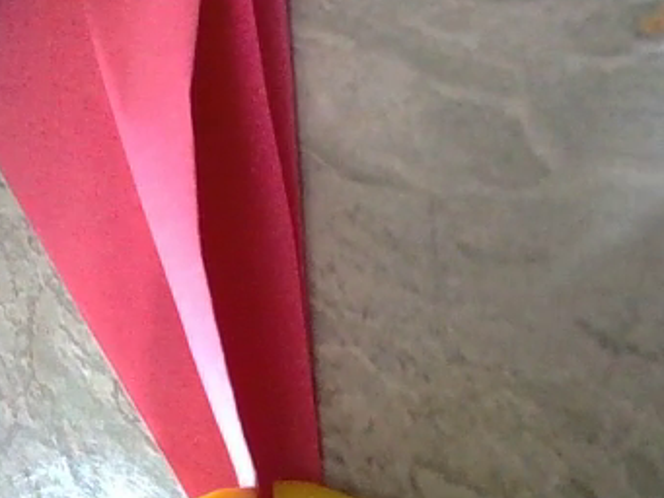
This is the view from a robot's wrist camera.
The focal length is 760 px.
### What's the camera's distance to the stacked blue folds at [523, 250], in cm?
I can't find the stacked blue folds in this picture.

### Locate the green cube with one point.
This photo doesn't show any green cube.

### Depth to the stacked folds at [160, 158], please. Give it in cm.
9.7 cm

